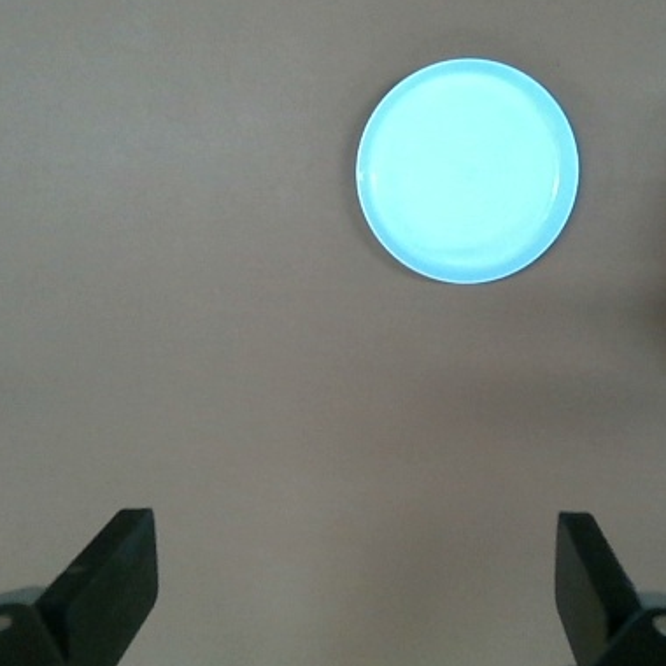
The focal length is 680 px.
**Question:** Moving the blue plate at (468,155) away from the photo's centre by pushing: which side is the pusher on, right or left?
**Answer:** left

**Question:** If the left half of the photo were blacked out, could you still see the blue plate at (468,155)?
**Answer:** yes

